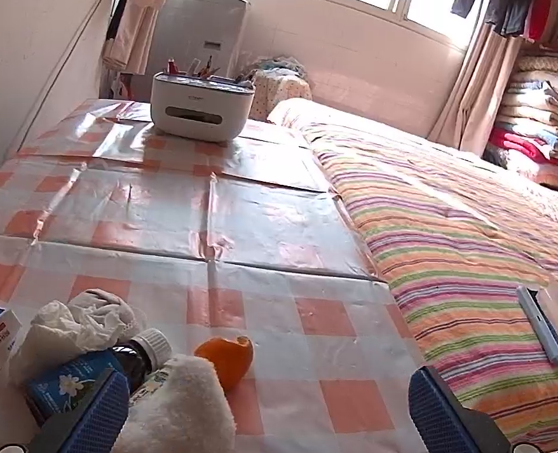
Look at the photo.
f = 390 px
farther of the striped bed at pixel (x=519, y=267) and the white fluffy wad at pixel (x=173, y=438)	The striped bed.
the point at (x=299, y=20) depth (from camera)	240.3 cm.
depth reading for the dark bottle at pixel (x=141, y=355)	25.3 cm.
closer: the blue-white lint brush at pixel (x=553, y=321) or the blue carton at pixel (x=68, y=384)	The blue carton.
